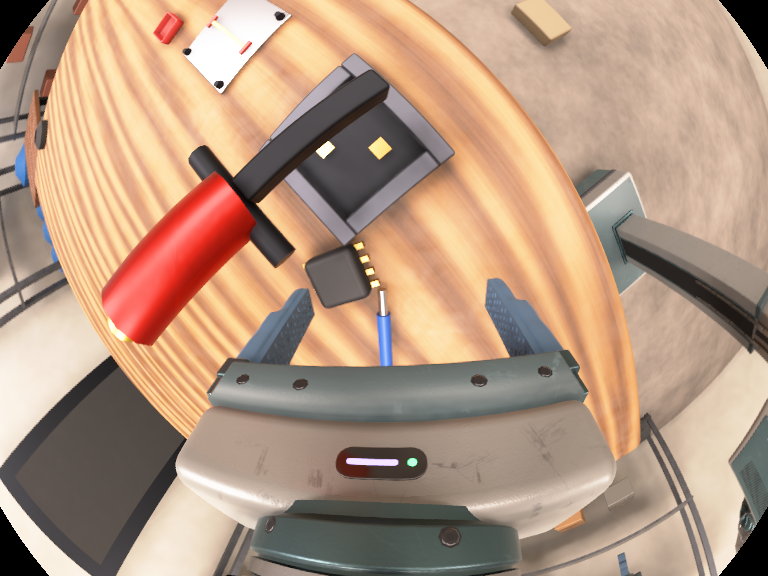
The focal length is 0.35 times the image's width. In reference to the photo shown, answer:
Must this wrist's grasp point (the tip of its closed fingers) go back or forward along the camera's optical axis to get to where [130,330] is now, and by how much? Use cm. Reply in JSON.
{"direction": "back", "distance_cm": 6.3}

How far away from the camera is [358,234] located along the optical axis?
0.28m

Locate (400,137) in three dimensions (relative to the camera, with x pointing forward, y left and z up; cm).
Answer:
(22.4, -1.6, 14.2)

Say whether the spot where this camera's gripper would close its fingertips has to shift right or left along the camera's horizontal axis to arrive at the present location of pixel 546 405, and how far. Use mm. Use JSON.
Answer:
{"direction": "right", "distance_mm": 34}

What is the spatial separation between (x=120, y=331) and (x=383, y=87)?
212mm

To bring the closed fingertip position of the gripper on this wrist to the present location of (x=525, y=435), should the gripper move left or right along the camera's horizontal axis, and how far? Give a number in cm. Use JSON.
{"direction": "right", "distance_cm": 2.3}

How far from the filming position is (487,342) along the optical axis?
1.008ft

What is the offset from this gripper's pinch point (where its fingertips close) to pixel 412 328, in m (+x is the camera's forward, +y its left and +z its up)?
(0.151, -0.026, -0.042)

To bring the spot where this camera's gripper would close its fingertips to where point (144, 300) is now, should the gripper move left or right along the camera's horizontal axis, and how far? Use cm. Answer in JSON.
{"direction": "left", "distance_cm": 13.9}

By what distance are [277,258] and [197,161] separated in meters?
0.09

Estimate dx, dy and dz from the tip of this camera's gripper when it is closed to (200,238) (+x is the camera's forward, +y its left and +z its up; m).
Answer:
(-0.046, 0.107, 0.032)

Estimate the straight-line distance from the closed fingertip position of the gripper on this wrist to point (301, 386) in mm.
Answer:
101

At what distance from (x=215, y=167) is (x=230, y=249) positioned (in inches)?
2.21

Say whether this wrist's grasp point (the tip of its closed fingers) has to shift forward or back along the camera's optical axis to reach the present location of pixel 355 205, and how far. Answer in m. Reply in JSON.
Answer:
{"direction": "forward", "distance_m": 0.094}

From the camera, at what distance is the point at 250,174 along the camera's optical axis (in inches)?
5.24

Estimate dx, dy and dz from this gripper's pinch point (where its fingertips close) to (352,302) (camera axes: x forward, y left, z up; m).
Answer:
(0.148, 0.046, -0.011)

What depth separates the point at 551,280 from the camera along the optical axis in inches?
10.37

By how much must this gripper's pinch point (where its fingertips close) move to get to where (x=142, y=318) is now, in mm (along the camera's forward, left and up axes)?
(-59, 144, -11)

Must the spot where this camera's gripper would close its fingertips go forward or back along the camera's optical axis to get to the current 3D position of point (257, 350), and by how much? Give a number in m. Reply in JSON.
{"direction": "back", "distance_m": 0.057}

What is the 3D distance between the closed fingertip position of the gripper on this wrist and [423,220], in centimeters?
12.7
